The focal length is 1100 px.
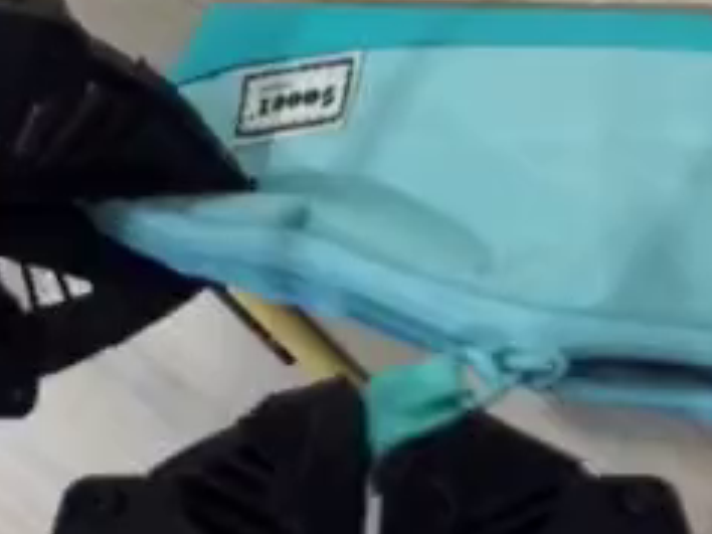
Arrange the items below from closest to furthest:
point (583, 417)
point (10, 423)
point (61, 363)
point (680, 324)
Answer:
point (680, 324) → point (61, 363) → point (583, 417) → point (10, 423)

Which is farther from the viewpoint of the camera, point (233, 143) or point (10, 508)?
point (10, 508)

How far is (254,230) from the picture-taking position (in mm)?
227

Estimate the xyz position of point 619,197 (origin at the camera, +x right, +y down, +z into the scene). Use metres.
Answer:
(0.052, -0.013, 0.217)

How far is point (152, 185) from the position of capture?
0.794 ft

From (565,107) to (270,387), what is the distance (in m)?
0.15

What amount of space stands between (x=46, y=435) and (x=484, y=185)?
0.749 ft

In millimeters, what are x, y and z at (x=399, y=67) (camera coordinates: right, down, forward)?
(10, -45, 256)

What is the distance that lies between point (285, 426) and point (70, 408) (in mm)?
224

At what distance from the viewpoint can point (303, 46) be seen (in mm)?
272

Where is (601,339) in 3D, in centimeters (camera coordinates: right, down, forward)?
(4.7, 1.4, 20.9)

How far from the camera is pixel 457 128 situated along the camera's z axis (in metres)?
0.24

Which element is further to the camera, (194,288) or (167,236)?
(194,288)

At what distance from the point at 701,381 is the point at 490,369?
0.04 metres

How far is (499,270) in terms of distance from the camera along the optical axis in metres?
0.22

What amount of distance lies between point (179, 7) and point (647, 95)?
149 millimetres

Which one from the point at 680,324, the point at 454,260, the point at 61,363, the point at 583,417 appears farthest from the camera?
the point at 583,417

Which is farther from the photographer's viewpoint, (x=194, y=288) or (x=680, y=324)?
(x=194, y=288)

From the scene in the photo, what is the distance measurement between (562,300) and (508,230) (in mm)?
19

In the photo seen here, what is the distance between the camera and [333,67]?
0.26 m

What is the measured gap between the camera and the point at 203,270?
0.23m

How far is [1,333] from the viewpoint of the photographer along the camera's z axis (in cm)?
22.9

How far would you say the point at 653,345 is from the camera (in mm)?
203
